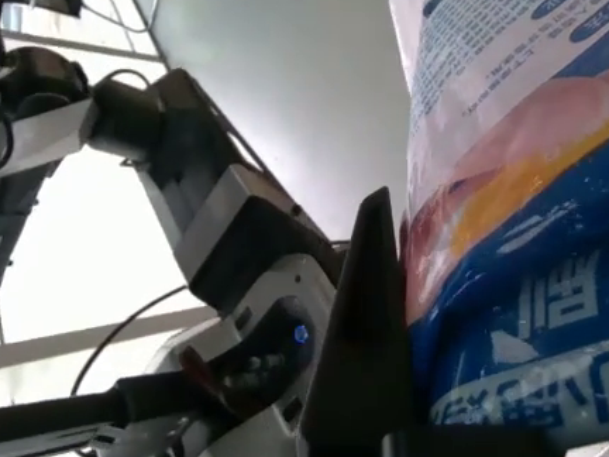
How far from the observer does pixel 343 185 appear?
167.4 centimetres

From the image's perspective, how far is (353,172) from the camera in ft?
5.359

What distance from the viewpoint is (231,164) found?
1.627 feet

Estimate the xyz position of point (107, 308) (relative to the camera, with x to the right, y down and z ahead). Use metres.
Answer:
(-0.721, 0.296, 1.805)

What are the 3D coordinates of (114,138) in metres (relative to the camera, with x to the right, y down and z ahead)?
(-0.199, -0.095, 0.516)

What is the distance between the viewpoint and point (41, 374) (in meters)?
1.559

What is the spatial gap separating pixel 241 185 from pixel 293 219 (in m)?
0.061

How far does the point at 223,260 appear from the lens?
0.471 metres

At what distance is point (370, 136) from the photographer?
1565 millimetres

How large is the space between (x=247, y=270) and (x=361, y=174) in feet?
3.891

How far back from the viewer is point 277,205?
46.5 cm

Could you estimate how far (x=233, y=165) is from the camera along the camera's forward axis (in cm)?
48.8
